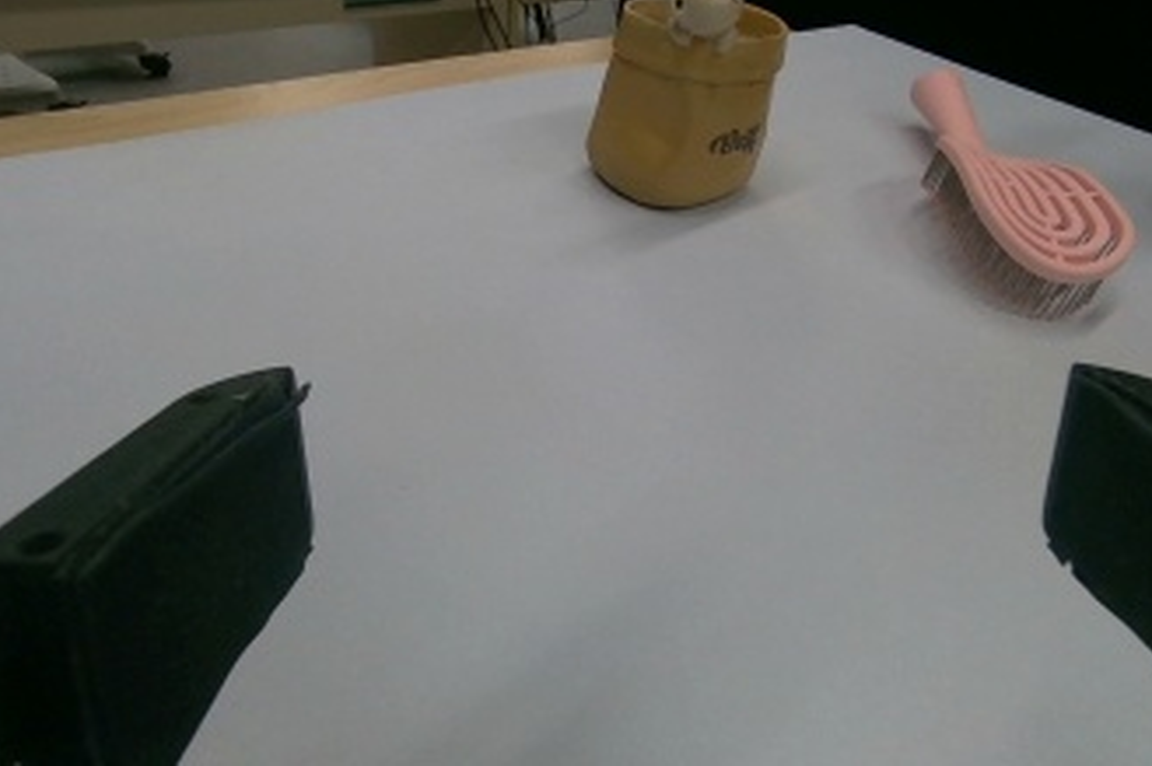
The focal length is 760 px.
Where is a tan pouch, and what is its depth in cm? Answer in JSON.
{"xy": [674, 138], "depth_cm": 32.8}
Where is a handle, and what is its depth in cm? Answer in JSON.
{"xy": [936, 92], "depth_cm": 43.7}
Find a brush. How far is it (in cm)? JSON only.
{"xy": [1041, 225], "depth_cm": 31.7}
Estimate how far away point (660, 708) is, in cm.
16.4
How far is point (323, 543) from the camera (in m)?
0.187
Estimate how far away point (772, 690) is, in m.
0.171
